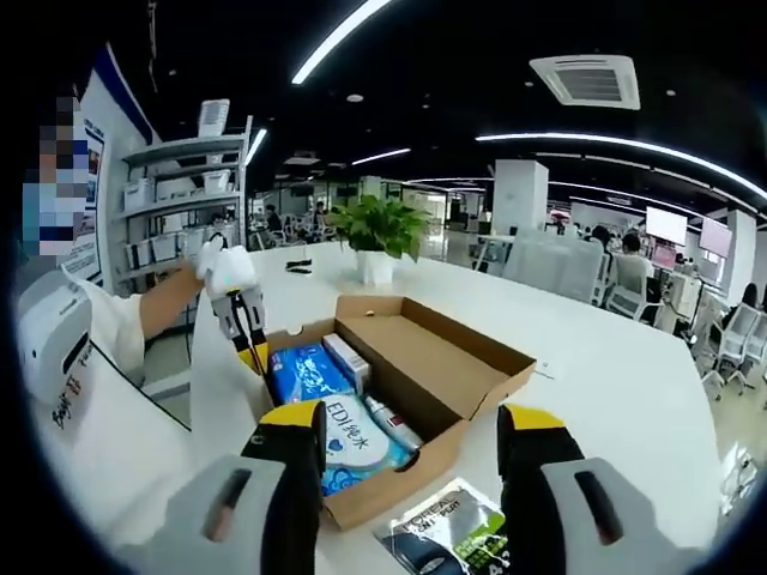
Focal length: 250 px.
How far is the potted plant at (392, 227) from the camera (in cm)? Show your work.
Actual size ~ 27.6 cm
Endpoints: (354, 249), (422, 211)
Apparent size = sqrt((422 - 354)**2 + (249 - 211)**2) = 78 px
Depth = focal length * actual size / apparent size = 250 * 27.6 / 78 = 88.5 cm
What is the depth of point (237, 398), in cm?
31.7
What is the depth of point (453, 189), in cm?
521.7
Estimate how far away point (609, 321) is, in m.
0.650
